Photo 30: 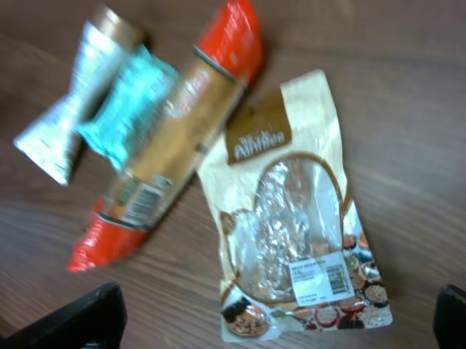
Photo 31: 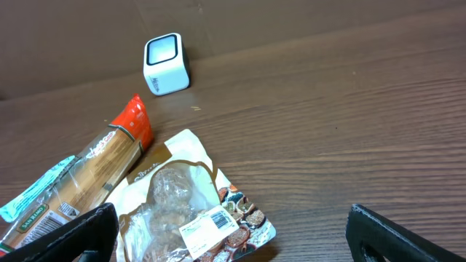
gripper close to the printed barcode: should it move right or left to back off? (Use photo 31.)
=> right
